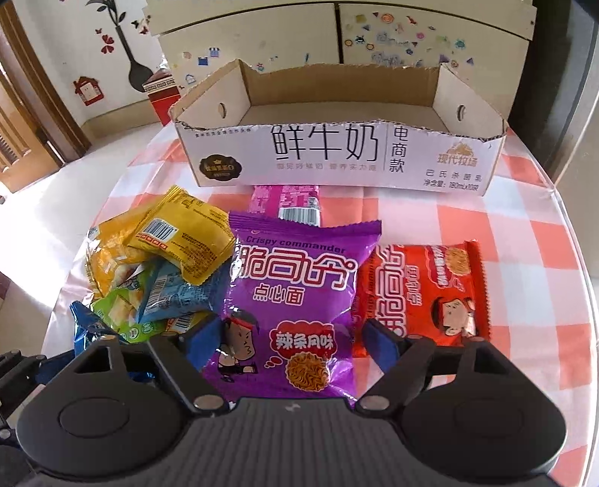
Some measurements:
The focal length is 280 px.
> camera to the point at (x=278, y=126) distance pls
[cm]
approx. 20.3 cm
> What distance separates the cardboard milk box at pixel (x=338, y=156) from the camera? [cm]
approx. 21.8 cm
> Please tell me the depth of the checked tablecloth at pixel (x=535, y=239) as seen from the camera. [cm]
approx. 19.9 cm
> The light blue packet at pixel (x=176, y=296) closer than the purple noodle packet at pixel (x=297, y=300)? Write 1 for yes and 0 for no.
0
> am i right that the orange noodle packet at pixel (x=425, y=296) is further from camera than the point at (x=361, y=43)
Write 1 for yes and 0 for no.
0
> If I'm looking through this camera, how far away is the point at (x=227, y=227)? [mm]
approx. 202 mm
